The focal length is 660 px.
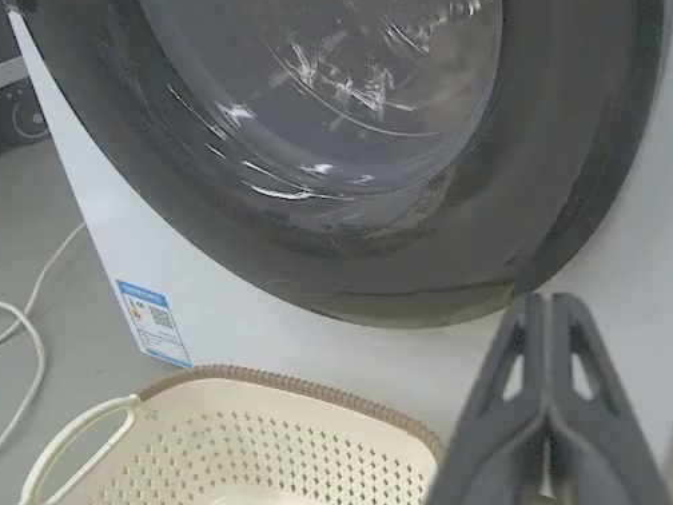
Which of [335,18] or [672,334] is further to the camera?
[335,18]

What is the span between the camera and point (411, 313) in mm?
495

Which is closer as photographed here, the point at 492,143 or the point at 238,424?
the point at 492,143

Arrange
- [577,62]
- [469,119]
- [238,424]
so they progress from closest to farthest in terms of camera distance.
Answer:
[577,62]
[469,119]
[238,424]

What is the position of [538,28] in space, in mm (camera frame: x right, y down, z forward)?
(104, -119, 334)

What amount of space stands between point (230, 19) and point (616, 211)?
331 mm

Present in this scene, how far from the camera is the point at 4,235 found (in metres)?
1.187

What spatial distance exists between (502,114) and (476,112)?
5.7 centimetres

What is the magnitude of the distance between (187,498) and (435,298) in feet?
1.161

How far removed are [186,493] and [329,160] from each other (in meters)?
0.353

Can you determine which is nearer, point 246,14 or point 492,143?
point 492,143

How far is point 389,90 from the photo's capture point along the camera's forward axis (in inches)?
19.59

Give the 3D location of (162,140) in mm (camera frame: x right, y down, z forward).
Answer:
(-130, -87, 573)

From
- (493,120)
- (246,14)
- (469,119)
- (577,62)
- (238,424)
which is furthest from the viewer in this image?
(238,424)

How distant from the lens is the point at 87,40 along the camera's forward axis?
0.560 m

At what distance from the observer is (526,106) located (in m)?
0.359

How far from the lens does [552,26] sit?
327 mm

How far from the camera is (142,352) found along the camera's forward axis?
2.798 ft

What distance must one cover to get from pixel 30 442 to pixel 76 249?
38.3 cm

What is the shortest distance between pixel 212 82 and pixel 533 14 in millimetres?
309

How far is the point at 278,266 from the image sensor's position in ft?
1.813

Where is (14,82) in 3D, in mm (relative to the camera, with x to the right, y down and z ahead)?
(-550, -299, 1354)

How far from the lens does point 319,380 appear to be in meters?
0.686
